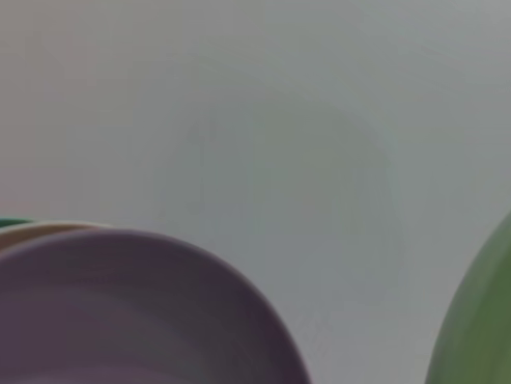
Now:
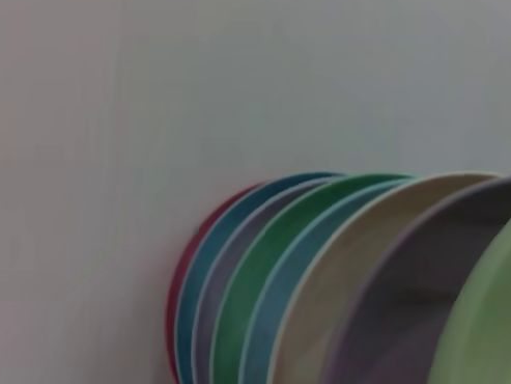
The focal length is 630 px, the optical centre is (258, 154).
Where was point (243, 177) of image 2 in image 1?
out of view
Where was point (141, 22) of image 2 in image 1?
out of view
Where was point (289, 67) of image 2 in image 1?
out of view
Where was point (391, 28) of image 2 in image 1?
[81, 67]
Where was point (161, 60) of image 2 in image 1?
out of view
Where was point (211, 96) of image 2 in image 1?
out of view
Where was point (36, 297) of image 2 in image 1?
out of view
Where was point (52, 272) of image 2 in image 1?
out of view
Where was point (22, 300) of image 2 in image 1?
out of view
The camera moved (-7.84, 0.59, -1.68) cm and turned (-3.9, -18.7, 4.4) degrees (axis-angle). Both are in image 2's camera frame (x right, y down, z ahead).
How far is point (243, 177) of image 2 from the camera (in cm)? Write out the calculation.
Same point in image 1: out of view, so can't triangulate
Depth ≈ 45.6 cm
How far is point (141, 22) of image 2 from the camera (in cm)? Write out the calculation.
Same point in image 1: out of view, so can't triangulate
Depth ≈ 44.2 cm
